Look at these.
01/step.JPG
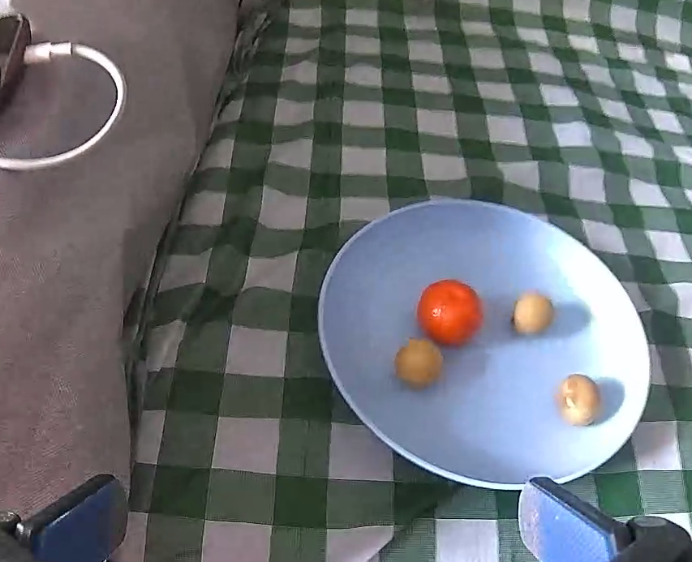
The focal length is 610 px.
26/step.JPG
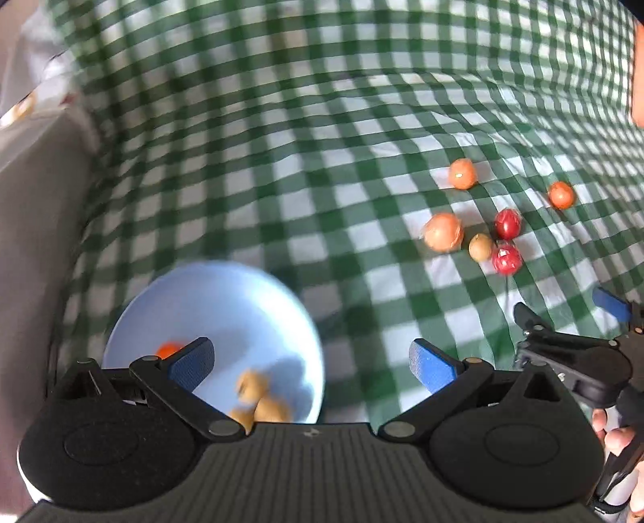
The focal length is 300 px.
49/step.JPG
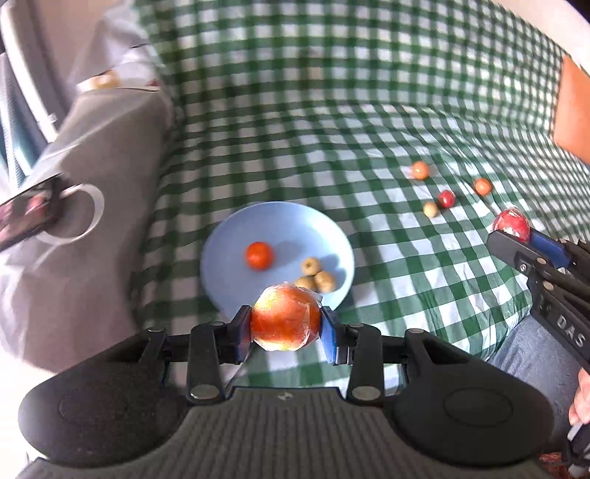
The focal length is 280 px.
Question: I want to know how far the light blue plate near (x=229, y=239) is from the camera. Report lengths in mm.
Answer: ~382 millimeters.

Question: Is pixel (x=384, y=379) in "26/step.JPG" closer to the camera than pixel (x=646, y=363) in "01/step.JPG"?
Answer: Yes.

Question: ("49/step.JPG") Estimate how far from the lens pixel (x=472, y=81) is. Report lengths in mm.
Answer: ~575 millimeters.

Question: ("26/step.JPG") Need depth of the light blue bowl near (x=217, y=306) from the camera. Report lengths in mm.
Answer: ~256 millimeters.

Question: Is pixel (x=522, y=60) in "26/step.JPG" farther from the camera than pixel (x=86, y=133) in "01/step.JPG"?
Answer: Yes.

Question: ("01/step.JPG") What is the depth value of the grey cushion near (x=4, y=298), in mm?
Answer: ~206 millimeters.

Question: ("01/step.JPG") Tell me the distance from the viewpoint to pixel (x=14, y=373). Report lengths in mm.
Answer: ~203 millimeters.

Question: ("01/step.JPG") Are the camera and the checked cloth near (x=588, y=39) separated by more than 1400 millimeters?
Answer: No.

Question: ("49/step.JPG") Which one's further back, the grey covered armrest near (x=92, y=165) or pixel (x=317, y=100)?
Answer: Pixel (x=317, y=100).

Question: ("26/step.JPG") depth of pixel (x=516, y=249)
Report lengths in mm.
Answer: ~248 millimeters.

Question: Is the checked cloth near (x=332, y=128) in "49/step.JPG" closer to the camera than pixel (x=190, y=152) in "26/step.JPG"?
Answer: No.

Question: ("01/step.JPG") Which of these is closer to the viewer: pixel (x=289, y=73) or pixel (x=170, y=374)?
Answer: Pixel (x=170, y=374).

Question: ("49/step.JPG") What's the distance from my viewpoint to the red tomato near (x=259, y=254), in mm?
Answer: ~353 millimeters.

